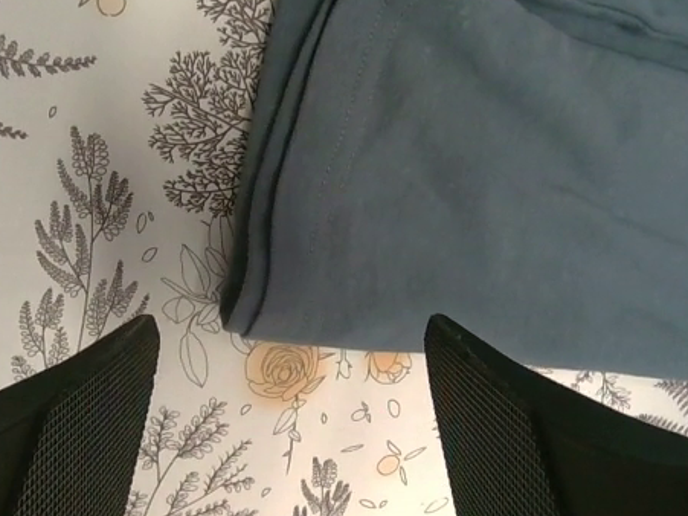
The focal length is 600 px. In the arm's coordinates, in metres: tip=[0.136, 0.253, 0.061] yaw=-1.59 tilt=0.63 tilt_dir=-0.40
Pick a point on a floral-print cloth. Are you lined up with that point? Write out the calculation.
Floral-print cloth: at (113, 2)
Going straight down, the gripper lands at: (267, 290)
Offset right in the image ≈ -0.037 m
Offset up in the image ≈ 0.078 m
Image right, in the arm's axes = (cos(yaw), sin(yaw)) = (cos(-1.59), sin(-1.59)) = (-0.019, -1.000)
Image up, in the arm's axes = (-sin(yaw), cos(yaw)) = (1.000, -0.019)
Move = offset right * image right + offset up * image up = -0.037 * (-0.019, -1.000) + 0.078 * (1.000, -0.019) = (0.079, 0.036) m
Target = tip + move = (0.136, 0.253) + (0.079, 0.036) = (0.215, 0.289) m
Length of the move = sqrt(0.079^2 + 0.036^2) = 0.087 m
Lined up (within 0.02 m)? 0.087 >= 0.02, so no
